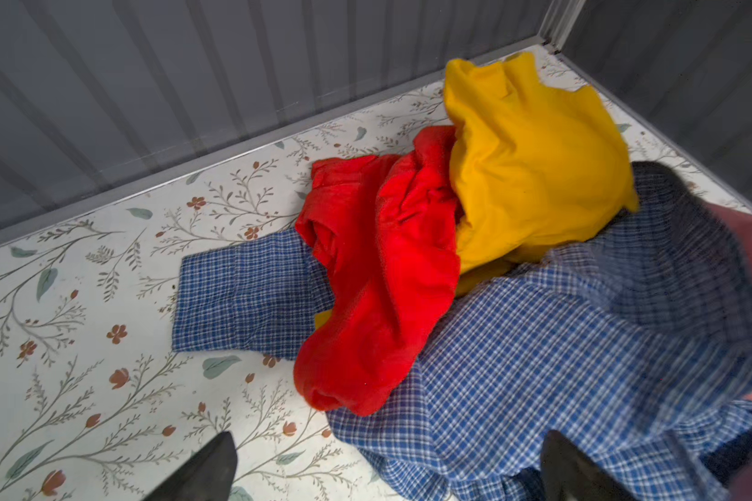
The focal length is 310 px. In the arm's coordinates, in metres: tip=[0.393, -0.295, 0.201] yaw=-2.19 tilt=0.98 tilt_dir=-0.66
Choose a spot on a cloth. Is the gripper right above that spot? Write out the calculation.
Cloth: at (540, 160)
Where the gripper would land: (374, 454)
Offset right in the picture: about 0.115 m
Offset up in the picture: about 0.169 m
Picture right, in the arm's axes = (cos(yaw), sin(yaw)) = (cos(-2.19), sin(-2.19)) = (-0.580, -0.814)
Picture up, in the arm's axes = (-sin(yaw), cos(yaw)) = (0.814, -0.580)
Move = offset right * picture right + offset up * picture up = 0.115 * (-0.580, -0.814) + 0.169 * (0.814, -0.580) = (0.071, -0.192) m
Target = tip + move = (0.393, -0.295) + (0.071, -0.192) = (0.464, -0.487) m
Distance to move = sqrt(0.071^2 + (-0.192)^2) = 0.205 m
Lined up (within 0.02 m)? 0.205 >= 0.02, so no
